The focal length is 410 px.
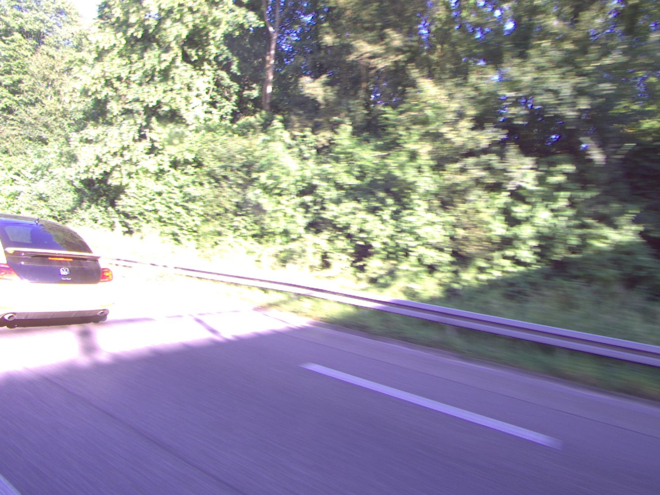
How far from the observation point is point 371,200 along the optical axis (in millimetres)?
12858

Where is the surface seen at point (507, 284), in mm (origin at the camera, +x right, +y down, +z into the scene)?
(4565, 899, 10191)

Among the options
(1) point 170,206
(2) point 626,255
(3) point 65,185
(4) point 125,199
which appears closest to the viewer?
(2) point 626,255

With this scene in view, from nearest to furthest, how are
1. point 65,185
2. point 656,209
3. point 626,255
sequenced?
point 626,255 < point 656,209 < point 65,185

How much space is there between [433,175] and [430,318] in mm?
5352

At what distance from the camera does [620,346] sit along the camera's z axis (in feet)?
20.8

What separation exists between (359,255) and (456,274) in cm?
344

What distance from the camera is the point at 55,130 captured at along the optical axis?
31500mm

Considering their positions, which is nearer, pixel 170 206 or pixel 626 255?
pixel 626 255

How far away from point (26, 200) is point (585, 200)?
2857 cm

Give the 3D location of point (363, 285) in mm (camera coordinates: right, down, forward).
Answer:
(1045, 1118, 12493)

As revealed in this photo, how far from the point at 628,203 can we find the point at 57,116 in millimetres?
37839

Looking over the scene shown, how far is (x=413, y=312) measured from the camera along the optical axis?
27.4 ft

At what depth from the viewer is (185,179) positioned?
58.7 ft

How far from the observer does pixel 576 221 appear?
1009cm

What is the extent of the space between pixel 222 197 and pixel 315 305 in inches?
323

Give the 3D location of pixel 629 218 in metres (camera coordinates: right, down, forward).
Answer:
(7.92, -0.74, 10.41)

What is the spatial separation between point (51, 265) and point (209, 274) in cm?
718

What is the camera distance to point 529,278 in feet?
32.8

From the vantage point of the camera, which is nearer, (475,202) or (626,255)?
(626,255)

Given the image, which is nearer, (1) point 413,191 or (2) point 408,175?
(2) point 408,175

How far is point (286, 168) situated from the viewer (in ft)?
47.6

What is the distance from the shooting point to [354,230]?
12.5 metres
